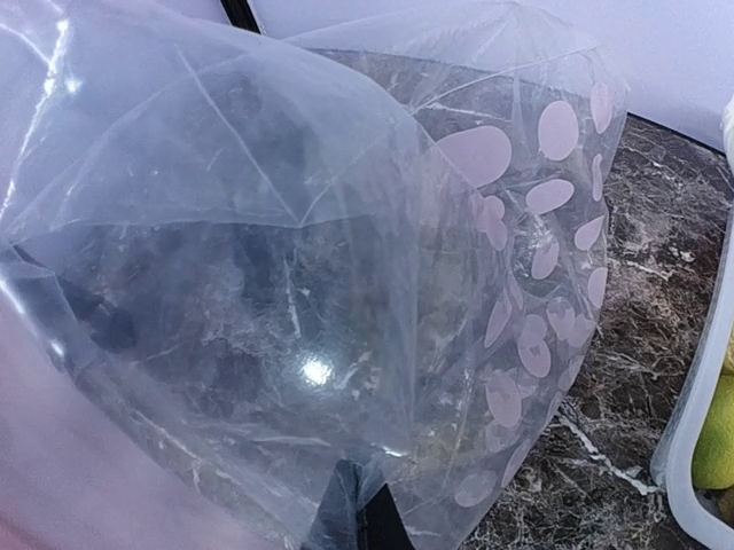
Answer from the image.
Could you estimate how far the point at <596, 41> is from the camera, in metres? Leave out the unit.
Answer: 0.33
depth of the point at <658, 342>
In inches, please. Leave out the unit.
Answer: 10
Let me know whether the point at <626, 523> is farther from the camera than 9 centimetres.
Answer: Yes
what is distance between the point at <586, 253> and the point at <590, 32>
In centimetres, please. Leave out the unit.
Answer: 27
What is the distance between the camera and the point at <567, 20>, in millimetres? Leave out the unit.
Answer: 333
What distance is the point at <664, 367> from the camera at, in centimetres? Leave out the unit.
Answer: 23
